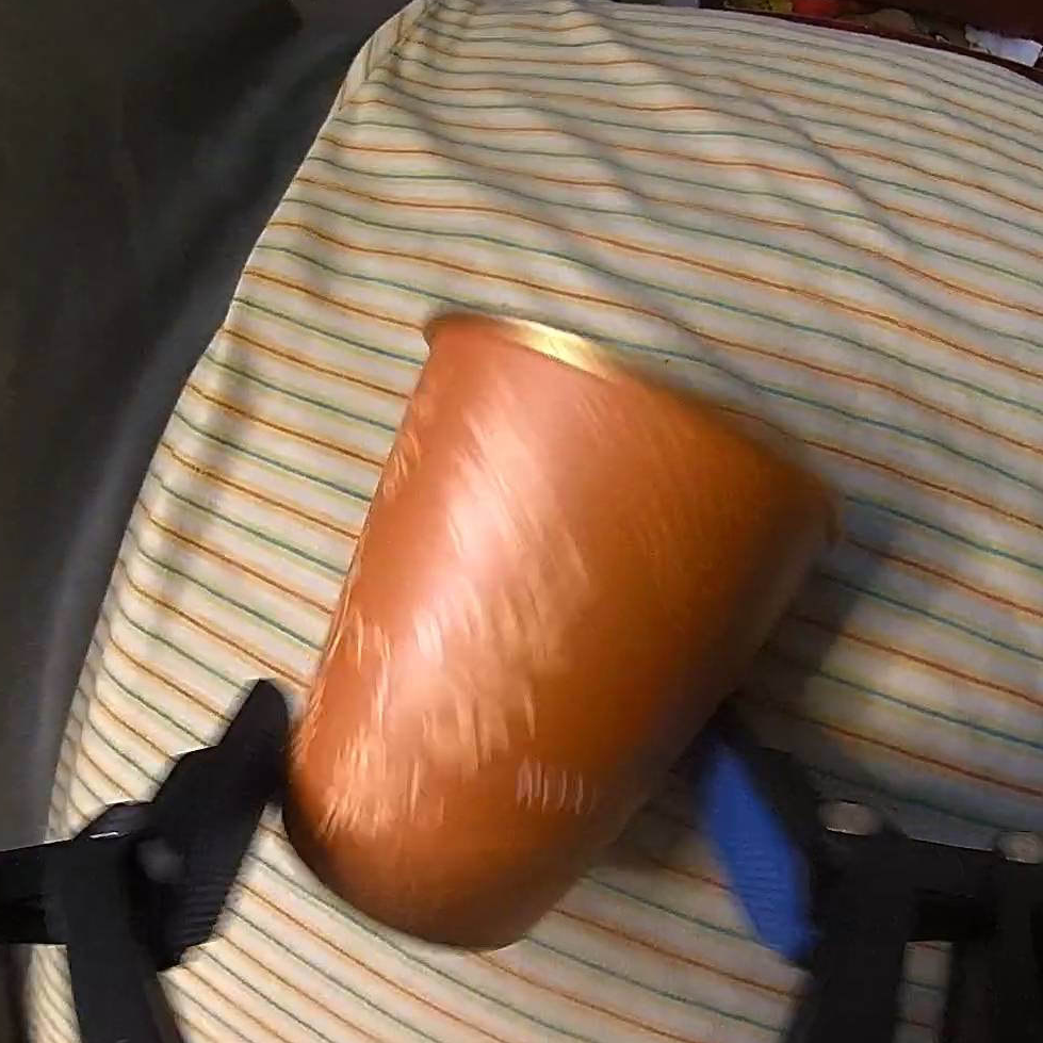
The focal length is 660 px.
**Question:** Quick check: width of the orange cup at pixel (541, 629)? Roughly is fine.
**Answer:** Approx. 5 centimeters

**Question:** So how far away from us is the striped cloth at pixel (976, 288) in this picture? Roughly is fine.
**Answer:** Approx. 12 centimeters

